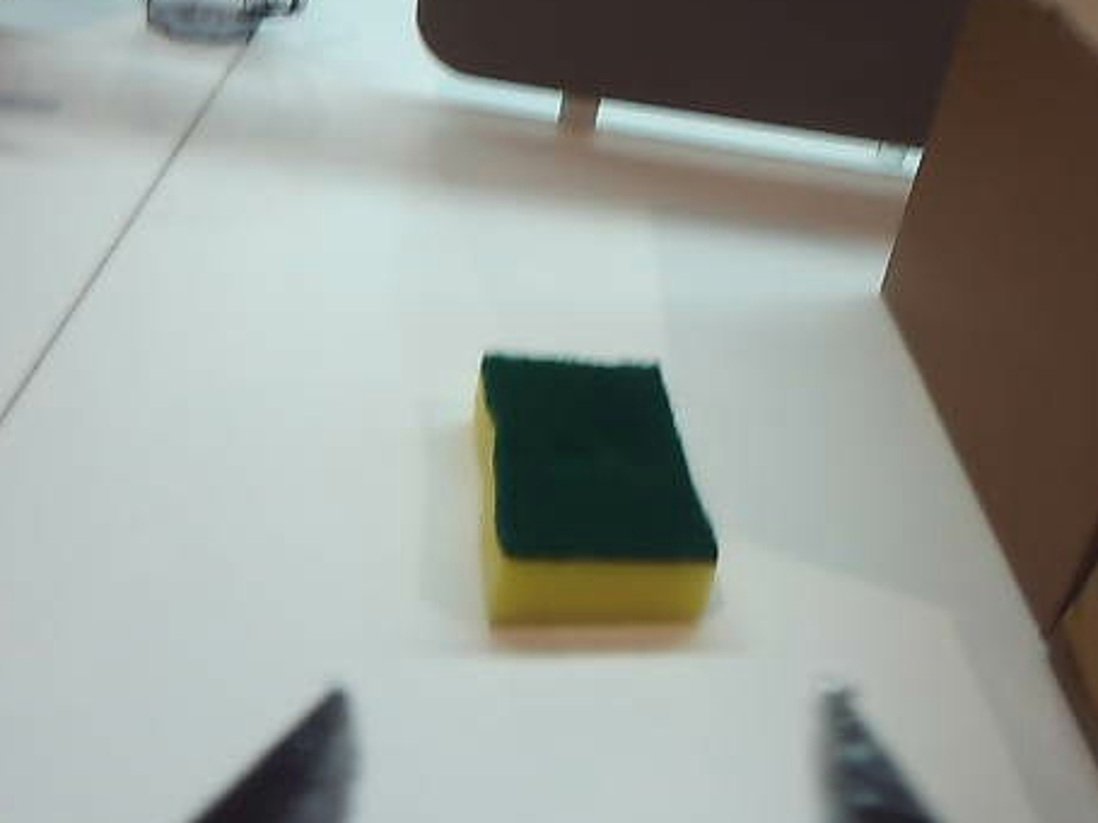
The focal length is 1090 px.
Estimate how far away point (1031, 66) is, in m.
0.44
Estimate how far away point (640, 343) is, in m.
0.49
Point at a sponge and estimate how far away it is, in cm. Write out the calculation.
Position in the image: (599, 534)
Endpoints: (485, 490), (690, 484)
Size in pixels = √((690 − 485)² + (490 − 484)²) = 205 px
True size ≈ 6.8 cm
Depth = focal length × true size ÷ size in pixels = 1090 × 6.8 ÷ 205 = 36.2 cm
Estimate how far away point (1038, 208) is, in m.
0.42
